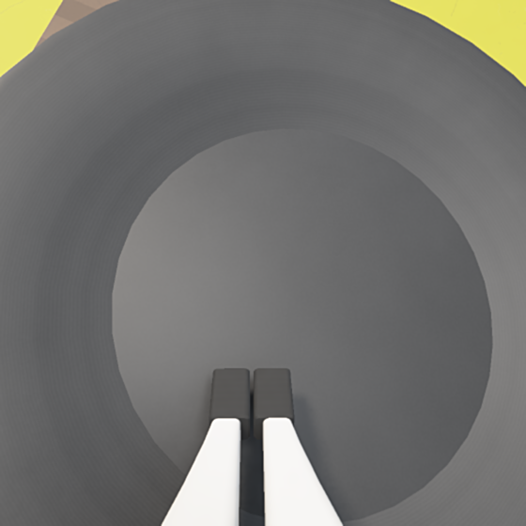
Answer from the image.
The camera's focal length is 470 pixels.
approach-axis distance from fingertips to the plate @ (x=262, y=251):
3.7 centimetres
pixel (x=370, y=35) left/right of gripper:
right
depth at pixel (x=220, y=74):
15.8 centimetres
